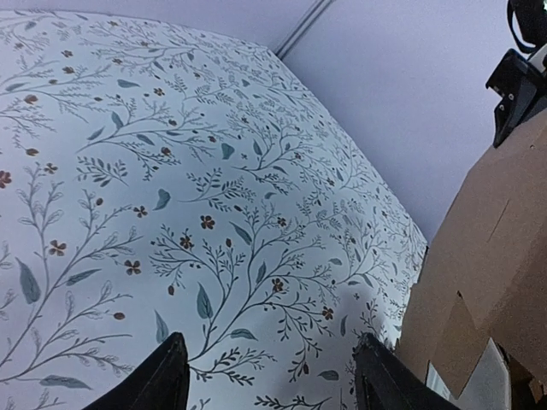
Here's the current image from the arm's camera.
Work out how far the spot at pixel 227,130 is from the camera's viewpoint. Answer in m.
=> 0.399 metres.
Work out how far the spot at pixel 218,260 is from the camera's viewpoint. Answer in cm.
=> 26.6 centimetres.
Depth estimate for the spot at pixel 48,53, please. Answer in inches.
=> 10.3 inches.
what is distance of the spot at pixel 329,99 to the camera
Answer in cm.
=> 78.9 centimetres.
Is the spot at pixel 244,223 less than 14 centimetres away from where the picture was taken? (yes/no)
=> No.
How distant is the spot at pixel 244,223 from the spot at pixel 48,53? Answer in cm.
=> 33.4 centimetres.
